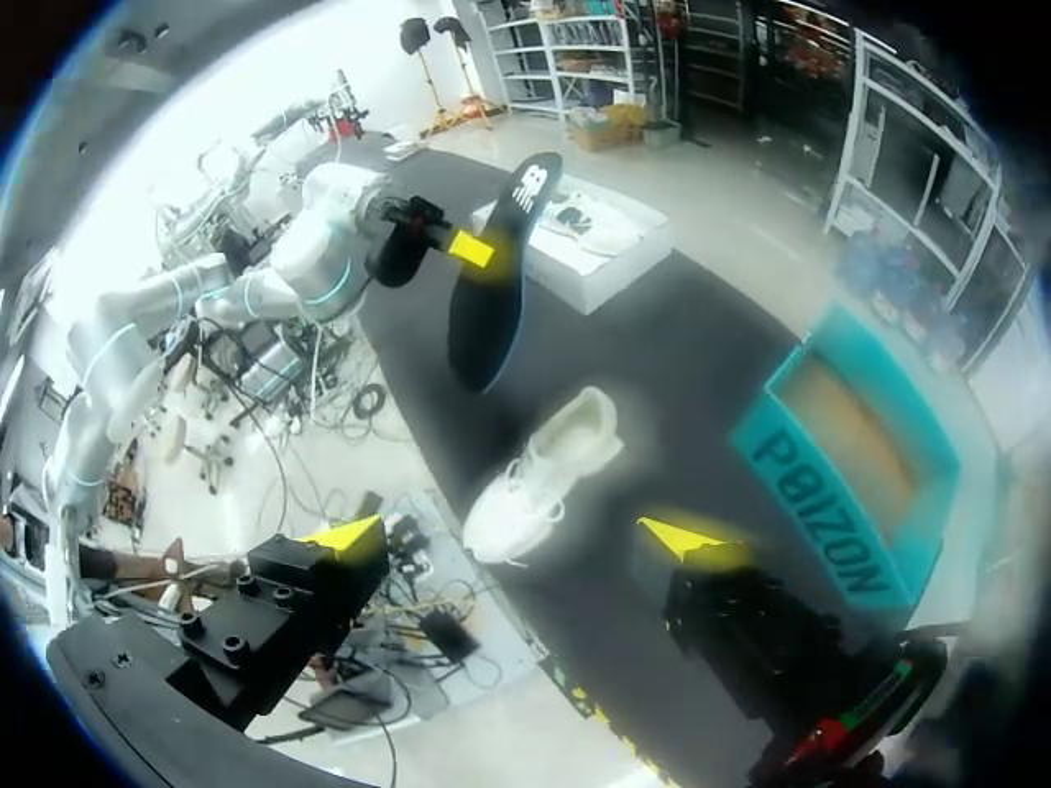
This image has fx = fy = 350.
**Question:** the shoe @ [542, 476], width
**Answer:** Roughly 8.1 cm

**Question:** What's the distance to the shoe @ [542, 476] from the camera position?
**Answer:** Roughly 40.7 cm

